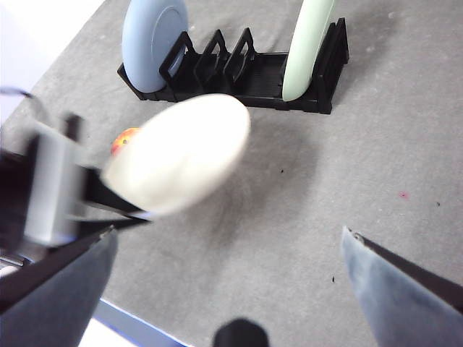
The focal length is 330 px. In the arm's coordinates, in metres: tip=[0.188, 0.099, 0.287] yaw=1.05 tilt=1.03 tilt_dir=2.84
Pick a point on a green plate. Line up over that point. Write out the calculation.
Green plate: at (307, 46)
Where the gripper would land: (320, 341)
Error right in the picture: about 0.043 m, ignoring height (the point only appears left of the landing spot because of the viewpoint)
Error up in the picture: about 0.281 m
Picture right, in the arm's axes = (cos(yaw), sin(yaw)) = (cos(1.05), sin(1.05)) = (0.498, 0.867)
Picture up, in the arm's axes = (-sin(yaw), cos(yaw)) = (-0.867, 0.498)
Move = error right * picture right + error up * picture up = 0.043 * (0.498, 0.867) + 0.281 * (-0.867, 0.498) = (-0.222, 0.177) m
Target = tip + move = (0.188, 0.099) + (-0.222, 0.177) = (-0.034, 0.276) m
Distance to move = sqrt((-0.222)^2 + 0.177^2) = 0.284 m
Lined up before the move (within 0.02 m)? 0.284 >= 0.02, so no
